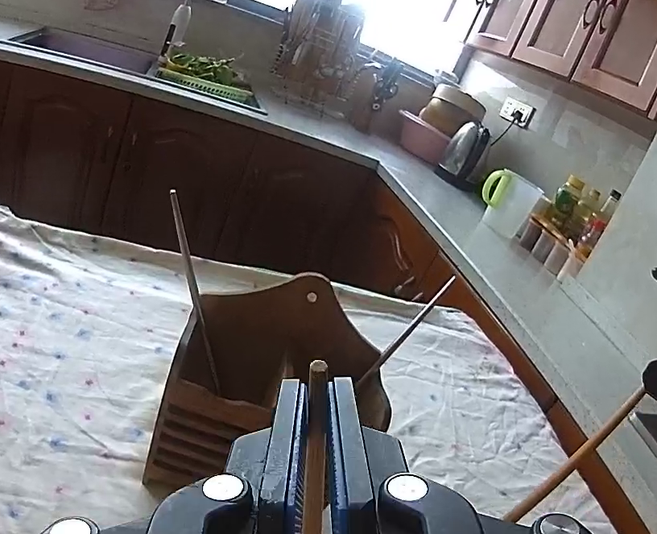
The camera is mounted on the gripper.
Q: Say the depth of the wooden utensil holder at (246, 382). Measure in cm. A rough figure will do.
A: 36 cm
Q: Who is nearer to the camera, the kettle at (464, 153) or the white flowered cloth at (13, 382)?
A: the white flowered cloth
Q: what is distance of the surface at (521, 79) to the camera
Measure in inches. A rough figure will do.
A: 68 in
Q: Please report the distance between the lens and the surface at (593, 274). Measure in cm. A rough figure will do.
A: 103 cm
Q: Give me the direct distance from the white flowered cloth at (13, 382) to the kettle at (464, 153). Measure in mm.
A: 1477 mm
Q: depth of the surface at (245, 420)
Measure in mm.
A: 305 mm
